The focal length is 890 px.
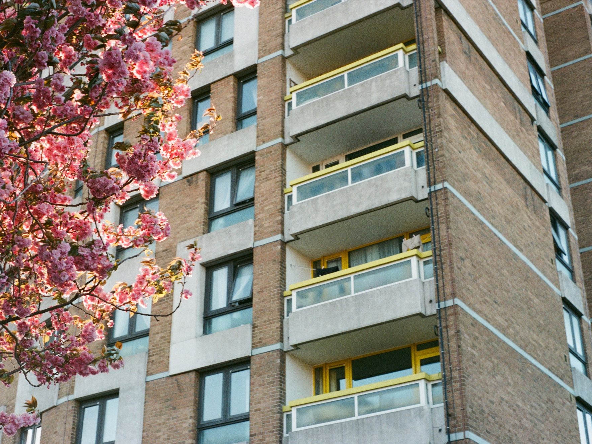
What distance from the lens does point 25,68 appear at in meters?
10.8

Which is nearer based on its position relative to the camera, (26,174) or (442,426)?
(26,174)

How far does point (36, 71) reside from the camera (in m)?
11.3

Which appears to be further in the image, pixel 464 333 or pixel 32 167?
pixel 464 333

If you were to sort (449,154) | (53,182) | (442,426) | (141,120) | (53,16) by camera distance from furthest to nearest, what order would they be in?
1. (141,120)
2. (449,154)
3. (442,426)
4. (53,182)
5. (53,16)

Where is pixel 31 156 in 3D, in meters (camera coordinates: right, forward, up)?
(-3.85, 12.91, 0.95)

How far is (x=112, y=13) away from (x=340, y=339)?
11.2 m

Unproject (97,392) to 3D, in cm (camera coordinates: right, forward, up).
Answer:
(-541, 2417, -464)

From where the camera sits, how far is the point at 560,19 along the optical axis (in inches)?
1410

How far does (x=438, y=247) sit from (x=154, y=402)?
8.36 meters

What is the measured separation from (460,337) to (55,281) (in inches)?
397

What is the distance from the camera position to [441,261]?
20.0 metres

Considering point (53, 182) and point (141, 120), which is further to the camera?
point (141, 120)

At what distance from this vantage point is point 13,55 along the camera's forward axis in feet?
35.9

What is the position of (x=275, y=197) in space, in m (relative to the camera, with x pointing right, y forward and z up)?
(-0.55, 23.14, 0.65)

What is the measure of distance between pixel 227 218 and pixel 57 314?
35.4ft

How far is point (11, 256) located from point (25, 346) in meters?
1.49

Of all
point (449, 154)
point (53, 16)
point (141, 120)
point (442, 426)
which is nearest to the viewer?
point (53, 16)

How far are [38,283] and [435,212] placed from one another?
1049cm

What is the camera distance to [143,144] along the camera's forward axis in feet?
40.2

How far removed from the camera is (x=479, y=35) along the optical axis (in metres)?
25.7

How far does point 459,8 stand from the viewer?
81.8ft

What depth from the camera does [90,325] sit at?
45.5 feet
